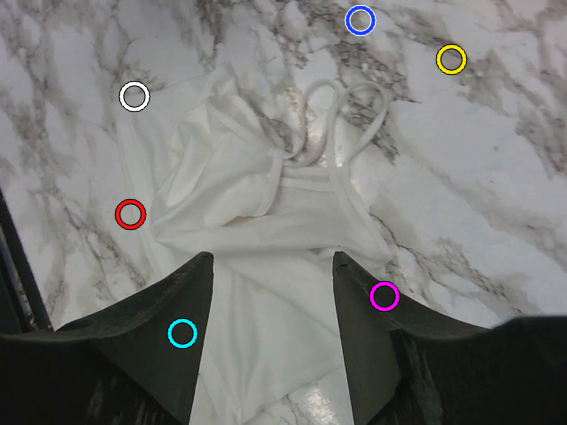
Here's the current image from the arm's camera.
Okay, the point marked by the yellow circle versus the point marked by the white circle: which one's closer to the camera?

point marked by the yellow circle

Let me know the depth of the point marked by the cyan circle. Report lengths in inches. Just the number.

4.2

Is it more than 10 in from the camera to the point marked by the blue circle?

yes

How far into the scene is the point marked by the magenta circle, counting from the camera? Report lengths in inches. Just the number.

3.7

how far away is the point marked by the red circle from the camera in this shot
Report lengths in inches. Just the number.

13.7

